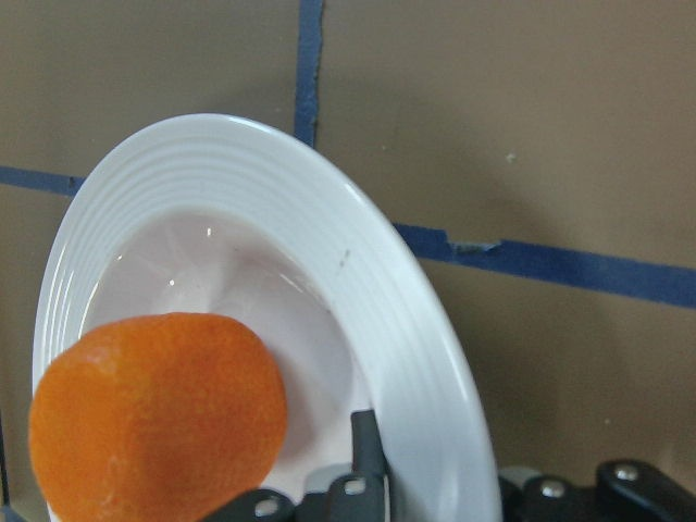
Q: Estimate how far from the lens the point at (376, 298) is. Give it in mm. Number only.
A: 124
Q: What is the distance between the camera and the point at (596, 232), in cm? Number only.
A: 13.5
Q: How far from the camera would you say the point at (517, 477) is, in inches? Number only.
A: 4.5
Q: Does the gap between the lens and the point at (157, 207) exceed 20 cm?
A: No
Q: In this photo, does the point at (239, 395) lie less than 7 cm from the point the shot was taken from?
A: No
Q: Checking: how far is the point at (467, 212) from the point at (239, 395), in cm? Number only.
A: 9.3
